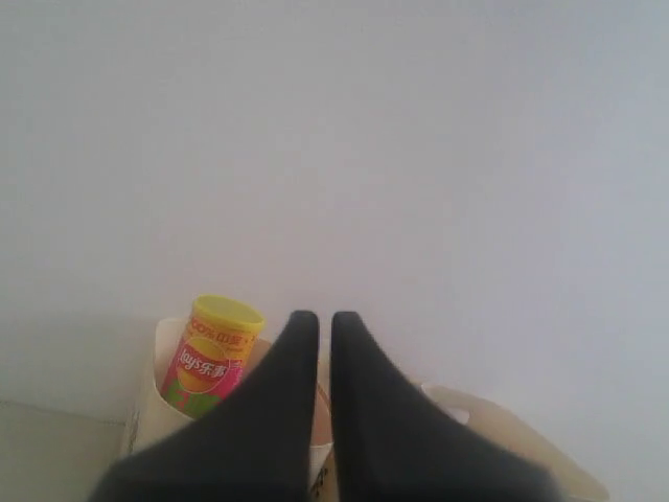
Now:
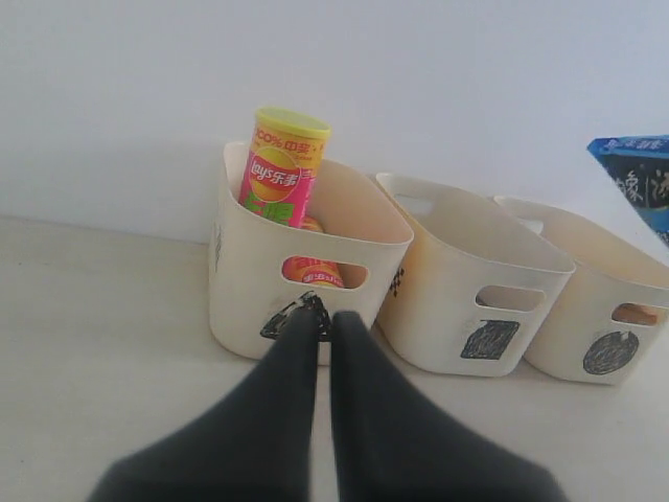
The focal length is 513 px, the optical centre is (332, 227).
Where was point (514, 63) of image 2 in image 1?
[438, 263]
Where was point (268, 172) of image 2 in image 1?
[196, 362]
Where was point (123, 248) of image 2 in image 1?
[29, 426]
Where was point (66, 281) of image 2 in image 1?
out of view
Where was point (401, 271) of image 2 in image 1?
[325, 470]
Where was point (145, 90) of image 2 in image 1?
[88, 264]
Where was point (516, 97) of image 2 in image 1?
[441, 293]
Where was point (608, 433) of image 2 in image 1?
out of view
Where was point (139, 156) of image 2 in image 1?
[68, 327]
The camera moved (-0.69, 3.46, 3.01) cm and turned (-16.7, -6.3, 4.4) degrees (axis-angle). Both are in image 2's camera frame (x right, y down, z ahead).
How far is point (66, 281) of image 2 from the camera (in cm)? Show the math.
In image 1: out of view, so can't triangulate
Estimated depth ≈ 48.0 cm
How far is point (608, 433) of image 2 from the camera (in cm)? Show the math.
In image 1: out of view, so can't triangulate
Estimated depth ≈ 50.5 cm
